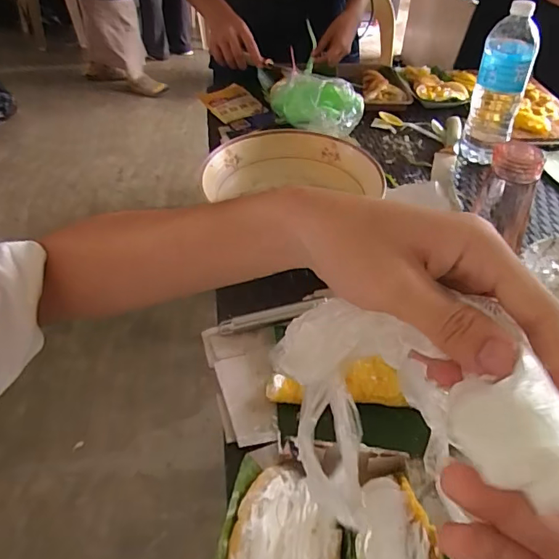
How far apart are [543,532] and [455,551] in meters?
0.036

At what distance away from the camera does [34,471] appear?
3.924 feet

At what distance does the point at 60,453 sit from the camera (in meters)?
1.218

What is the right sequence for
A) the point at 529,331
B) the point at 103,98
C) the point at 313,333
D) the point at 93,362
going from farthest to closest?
the point at 103,98 > the point at 93,362 > the point at 313,333 > the point at 529,331

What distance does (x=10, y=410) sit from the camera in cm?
133.0

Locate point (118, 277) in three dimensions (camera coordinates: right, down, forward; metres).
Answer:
(-0.110, -0.004, 0.346)

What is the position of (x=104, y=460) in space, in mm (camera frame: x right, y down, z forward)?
(-383, 393, 1178)

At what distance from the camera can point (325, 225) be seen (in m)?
0.238

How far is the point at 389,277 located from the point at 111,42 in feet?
8.721

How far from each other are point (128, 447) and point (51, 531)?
200 millimetres

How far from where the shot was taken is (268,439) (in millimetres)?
450

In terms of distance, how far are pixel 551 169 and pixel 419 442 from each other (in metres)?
0.598

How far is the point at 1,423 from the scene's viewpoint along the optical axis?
4.313ft

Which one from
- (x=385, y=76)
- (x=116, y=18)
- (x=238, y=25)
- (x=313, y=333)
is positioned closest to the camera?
(x=313, y=333)

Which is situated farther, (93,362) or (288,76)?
(93,362)

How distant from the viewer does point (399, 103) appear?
36.26 inches

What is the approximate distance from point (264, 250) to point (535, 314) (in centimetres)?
14.5

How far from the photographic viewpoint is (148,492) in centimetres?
114.1

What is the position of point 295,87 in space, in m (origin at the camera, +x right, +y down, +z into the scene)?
(0.029, -0.325, 0.773)

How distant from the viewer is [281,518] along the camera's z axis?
364 mm

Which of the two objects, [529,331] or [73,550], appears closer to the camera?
[529,331]

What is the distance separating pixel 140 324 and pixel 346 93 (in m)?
0.934
